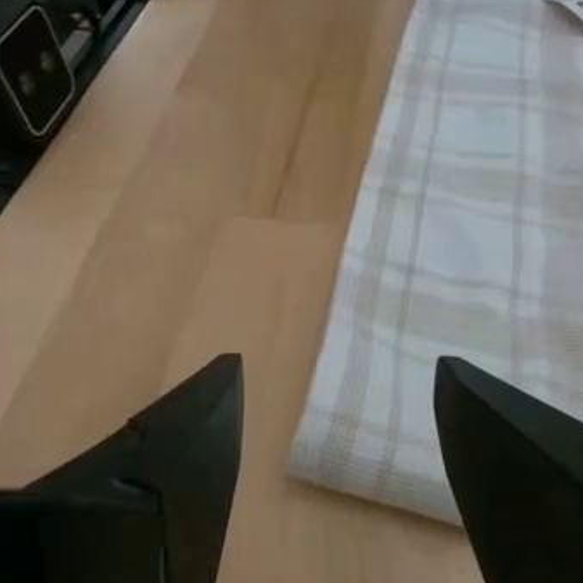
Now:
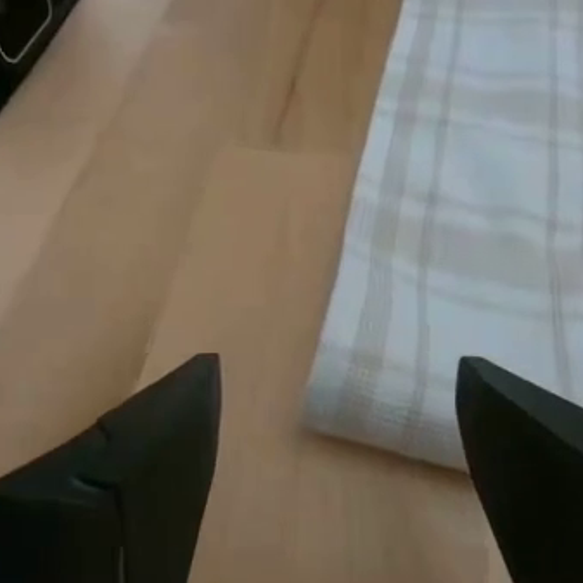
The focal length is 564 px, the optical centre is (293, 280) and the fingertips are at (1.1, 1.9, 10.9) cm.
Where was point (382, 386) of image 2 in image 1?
[359, 441]
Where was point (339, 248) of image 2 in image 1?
[327, 313]
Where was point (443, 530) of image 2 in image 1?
[413, 568]
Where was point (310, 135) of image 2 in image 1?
[304, 207]
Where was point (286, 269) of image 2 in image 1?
[279, 332]
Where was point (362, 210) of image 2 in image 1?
[347, 279]
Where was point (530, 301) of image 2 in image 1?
[492, 365]
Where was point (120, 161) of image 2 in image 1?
[134, 227]
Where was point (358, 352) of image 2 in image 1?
[339, 410]
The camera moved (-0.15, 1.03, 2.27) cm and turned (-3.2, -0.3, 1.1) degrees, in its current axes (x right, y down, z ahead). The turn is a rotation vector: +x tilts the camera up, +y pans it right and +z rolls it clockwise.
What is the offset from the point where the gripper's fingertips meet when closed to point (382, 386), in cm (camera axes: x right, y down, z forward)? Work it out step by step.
Match in image 1: (359, 441)
Lens distortion: small
Without the rotation = (359, 441) rotated by (3.2, 0.3, -1.1) degrees = (364, 406)
Shift in y = 406 − 386 = 20 px
Pixels from centre = 406 − 280 = 126 px
Depth = (focal length × move down − pixels from centre × move ahead) ÷ shift = (564 × 1.03 − 126 × 2.27) ÷ 20 = (580.92 − 286.02) ÷ 20 = 294.9 ÷ 20 = 14.7 cm
Right of the camera = (x − centre x) × depth ÷ focal length = (382 − 293) × 14.7 ÷ 564 = 2.3 cm
Down from the camera = (y − centre y) × depth ÷ focal length = (386 − 280) × 14.7 ÷ 564 = 2.8 cm
Offset = (right, down, depth) − fingertips = (2.3, 2.8, 14.7) − (1.1, 1.9, 10.9) = (1.2, 0.9, 3.8) cm
Would the fingertips close on that exact spot? no
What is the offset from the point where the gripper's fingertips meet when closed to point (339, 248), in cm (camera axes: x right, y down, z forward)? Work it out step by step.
Match in image 1: (327, 313)
Lens distortion: small
Without the rotation = (327, 313) rotated by (3.2, 0.3, -1.1) degrees = (330, 281)
Shift in y = 281 − 248 = 33 px
Pixels from centre = 281 − 280 = 1 px
Depth = (focal length × move down − pixels from centre × move ahead) ÷ shift = (564 × 1.03 − 1 × 2.27) ÷ 33 = (580.92 − 2.27) ÷ 33 = 578.65 ÷ 33 = 17.5 cm
Right of the camera = (x − centre x) × depth ÷ focal length = (339 − 293) × 17.5 ÷ 564 = 1.4 cm
Down from the camera = (y − centre y) × depth ÷ focal length = (248 − 280) × 17.5 ÷ 564 = -1.0 cm
Offset = (right, down, depth) − fingertips = (1.4, -1.0, 17.5) − (1.1, 1.9, 10.9) = (0.3, -2.9, 6.6) cm
Would the fingertips close on that exact spot? no
